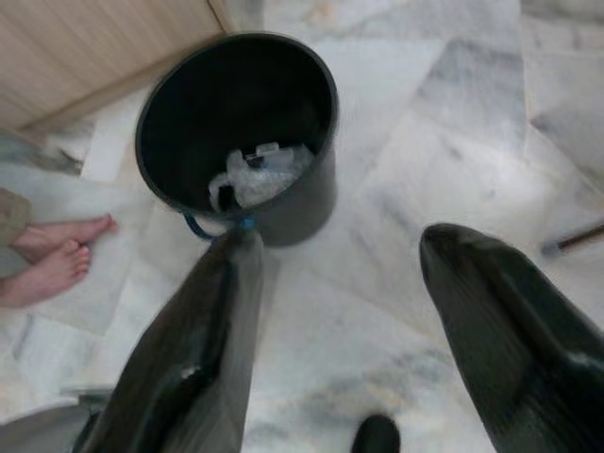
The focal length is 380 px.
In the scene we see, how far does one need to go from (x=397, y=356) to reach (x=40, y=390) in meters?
0.710

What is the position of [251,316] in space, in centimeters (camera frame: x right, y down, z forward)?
(-1.0, 2.2, 8.6)

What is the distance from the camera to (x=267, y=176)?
759mm

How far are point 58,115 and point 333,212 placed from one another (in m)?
0.714

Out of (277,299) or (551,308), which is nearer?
(551,308)

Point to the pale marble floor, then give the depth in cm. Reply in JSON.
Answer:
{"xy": [425, 160], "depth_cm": 76.4}

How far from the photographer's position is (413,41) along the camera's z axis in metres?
0.851

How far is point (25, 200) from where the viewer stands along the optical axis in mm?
798

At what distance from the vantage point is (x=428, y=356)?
0.660m

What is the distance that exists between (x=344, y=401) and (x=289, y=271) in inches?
9.93

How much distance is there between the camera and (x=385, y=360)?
26.43 inches

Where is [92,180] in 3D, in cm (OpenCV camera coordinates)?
(-48.6, -9.3, 90.9)

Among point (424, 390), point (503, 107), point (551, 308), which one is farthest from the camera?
point (503, 107)

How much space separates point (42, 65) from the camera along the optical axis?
795mm

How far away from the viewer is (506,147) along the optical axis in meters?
0.744

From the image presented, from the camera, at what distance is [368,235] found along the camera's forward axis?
29.13 inches

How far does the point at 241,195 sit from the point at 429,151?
15.19 inches

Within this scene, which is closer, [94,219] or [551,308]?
[551,308]
